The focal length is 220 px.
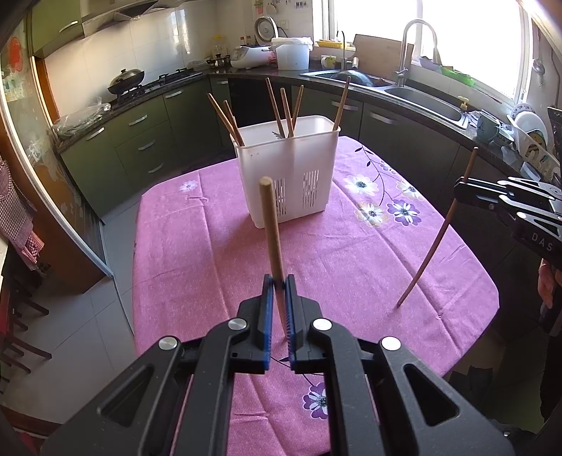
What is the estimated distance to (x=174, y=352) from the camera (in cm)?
6.0

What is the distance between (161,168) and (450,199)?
6.190 ft

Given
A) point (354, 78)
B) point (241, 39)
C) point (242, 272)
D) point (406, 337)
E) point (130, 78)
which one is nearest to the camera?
point (406, 337)

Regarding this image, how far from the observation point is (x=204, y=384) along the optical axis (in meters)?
0.049

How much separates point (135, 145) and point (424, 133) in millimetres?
1728

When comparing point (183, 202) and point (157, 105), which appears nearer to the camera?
point (183, 202)

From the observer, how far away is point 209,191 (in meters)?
0.440

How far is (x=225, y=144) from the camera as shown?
5.997ft

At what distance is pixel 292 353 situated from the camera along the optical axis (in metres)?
0.070

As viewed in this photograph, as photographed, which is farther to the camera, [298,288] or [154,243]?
[154,243]

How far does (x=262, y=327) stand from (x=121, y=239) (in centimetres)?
167.6

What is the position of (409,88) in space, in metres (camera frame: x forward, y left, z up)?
(0.831, -0.667, 0.722)

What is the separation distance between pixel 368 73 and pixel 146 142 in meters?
1.568

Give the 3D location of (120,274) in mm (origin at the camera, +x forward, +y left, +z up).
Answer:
(1108, 1018, -294)

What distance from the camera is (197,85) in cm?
133.4

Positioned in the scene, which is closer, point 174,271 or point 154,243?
point 174,271

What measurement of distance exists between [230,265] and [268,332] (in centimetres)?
25.4

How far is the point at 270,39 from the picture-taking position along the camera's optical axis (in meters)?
1.143

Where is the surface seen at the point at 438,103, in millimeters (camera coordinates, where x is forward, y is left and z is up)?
(747, -779, 611)

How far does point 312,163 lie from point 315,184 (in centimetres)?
4.3

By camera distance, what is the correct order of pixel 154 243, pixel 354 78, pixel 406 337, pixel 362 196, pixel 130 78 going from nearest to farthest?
pixel 406 337
pixel 154 243
pixel 362 196
pixel 354 78
pixel 130 78

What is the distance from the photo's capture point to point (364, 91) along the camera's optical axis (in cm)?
69.6

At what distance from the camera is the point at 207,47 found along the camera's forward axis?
154.4 centimetres
